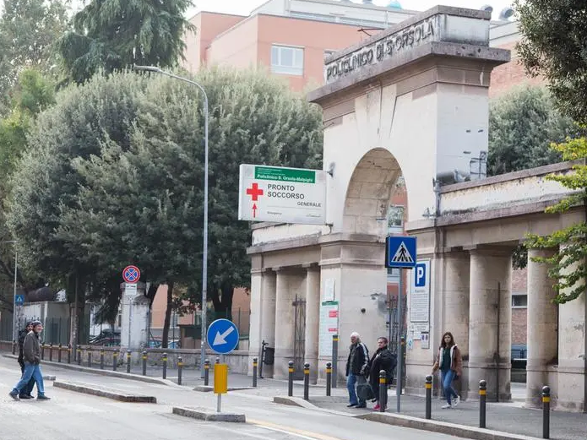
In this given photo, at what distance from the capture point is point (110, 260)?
4445 centimetres

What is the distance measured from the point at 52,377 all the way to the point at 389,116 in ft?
39.0

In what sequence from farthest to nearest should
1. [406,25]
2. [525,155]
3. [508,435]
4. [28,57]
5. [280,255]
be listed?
[28,57], [525,155], [280,255], [406,25], [508,435]

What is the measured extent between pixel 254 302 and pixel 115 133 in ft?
36.3

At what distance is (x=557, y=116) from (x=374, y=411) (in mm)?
22945

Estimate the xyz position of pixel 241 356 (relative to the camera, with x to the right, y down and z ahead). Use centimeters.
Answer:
(-176, 468, 4170)

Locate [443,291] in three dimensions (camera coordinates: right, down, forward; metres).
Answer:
(3.50, 1.67, 28.46)

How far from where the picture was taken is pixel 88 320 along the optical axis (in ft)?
205

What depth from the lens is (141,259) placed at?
44326 millimetres

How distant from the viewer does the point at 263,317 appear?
39394mm

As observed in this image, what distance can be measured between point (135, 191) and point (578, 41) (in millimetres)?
28678

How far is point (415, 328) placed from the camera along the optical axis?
95.1 ft

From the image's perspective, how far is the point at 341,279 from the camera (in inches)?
1304

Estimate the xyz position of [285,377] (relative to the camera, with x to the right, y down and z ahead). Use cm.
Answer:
(-24, 490, 3805)

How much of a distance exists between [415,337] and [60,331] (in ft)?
122

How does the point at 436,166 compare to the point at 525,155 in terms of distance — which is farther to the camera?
the point at 525,155

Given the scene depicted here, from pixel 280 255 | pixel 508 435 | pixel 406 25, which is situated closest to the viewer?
pixel 508 435

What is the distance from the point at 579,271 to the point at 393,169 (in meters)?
11.2

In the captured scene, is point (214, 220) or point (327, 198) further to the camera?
point (214, 220)

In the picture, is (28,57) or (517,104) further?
(28,57)

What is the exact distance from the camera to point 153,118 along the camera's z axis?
4372 centimetres

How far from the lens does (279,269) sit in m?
38.4

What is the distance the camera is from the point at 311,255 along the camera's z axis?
118ft
